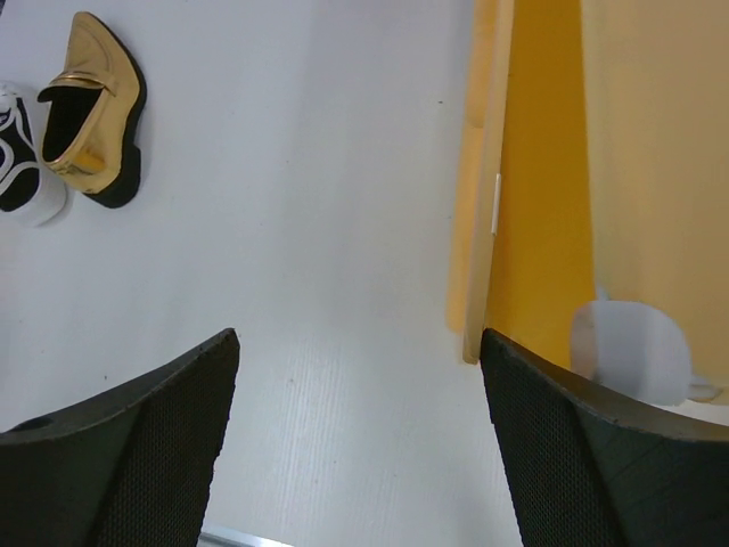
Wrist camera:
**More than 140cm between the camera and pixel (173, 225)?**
no

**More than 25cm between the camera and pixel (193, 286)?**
yes

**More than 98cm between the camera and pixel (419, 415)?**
no

